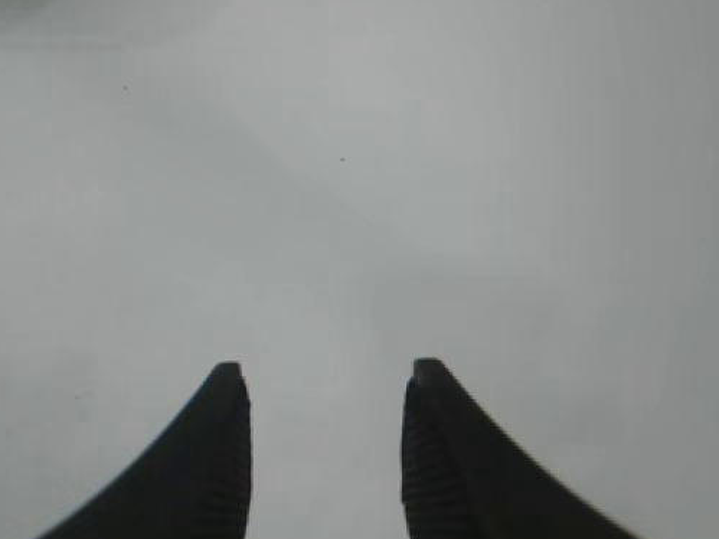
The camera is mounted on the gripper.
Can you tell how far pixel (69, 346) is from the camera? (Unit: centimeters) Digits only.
30.2
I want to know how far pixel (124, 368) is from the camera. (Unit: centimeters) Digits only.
31.0
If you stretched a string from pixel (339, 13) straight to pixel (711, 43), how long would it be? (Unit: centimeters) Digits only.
20.3
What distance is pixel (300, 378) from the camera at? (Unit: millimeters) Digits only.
335
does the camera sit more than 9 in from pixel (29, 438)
yep
